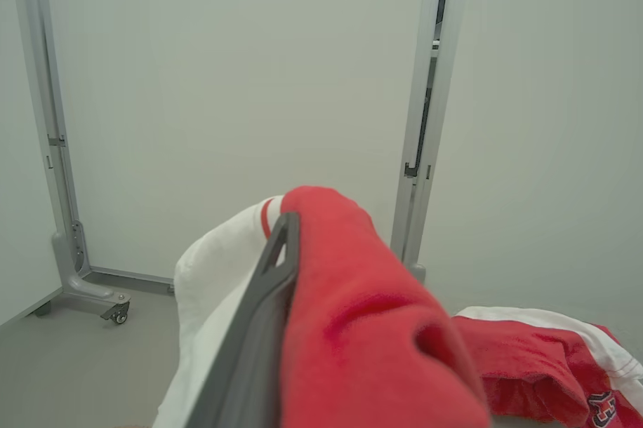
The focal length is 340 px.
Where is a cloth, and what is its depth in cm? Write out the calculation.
Position in the image: (560, 372)
Edges: (550, 421), (583, 322)
Span in the image = sqrt((583 - 550)**2 + (421 - 322)**2) = 104 px
Physical span ~ 9.7 cm
Distance from the camera = focal length * physical span / span in the image = 340 * 9.7 / 104 = 31.7 cm
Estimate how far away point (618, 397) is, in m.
0.295
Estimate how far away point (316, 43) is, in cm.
79.8
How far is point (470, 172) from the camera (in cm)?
80.1
